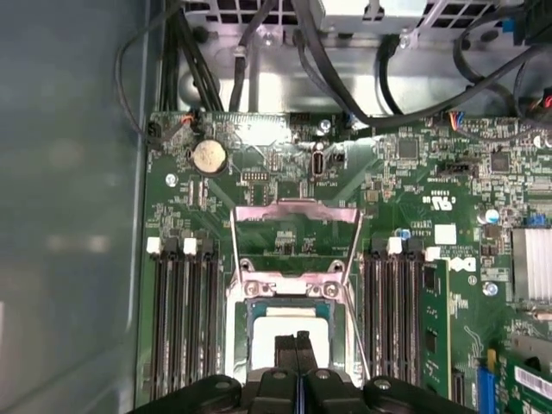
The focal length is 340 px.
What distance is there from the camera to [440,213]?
210 millimetres

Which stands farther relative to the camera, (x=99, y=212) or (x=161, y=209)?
(x=161, y=209)

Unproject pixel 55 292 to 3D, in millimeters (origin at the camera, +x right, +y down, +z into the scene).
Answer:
(-83, 31, 129)

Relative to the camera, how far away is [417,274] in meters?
0.201

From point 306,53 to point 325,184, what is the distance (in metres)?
0.093

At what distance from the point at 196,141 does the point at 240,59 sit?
68 mm

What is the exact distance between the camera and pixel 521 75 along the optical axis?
206mm

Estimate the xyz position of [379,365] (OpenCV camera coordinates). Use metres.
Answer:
(0.062, 0.090, 0.198)

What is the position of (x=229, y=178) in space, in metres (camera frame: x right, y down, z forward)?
(-0.027, -0.019, 0.211)

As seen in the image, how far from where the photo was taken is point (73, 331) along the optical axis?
14.2 cm

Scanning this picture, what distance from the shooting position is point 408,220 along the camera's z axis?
209mm

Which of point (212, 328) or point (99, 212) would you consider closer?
point (99, 212)

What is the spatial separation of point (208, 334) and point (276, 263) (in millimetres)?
58

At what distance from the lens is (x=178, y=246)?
0.637ft

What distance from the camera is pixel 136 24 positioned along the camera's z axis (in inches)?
7.82

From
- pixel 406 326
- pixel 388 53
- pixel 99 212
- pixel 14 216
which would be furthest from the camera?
pixel 388 53

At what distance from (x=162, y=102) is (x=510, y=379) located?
0.260 m

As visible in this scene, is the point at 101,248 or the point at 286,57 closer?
the point at 101,248

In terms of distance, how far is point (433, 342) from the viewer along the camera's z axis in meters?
0.184

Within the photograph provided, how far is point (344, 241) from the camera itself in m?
0.208

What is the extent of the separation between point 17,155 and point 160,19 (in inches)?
5.28

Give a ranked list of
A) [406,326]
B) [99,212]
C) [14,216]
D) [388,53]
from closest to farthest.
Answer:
[14,216] → [99,212] → [406,326] → [388,53]

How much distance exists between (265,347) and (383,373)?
71mm
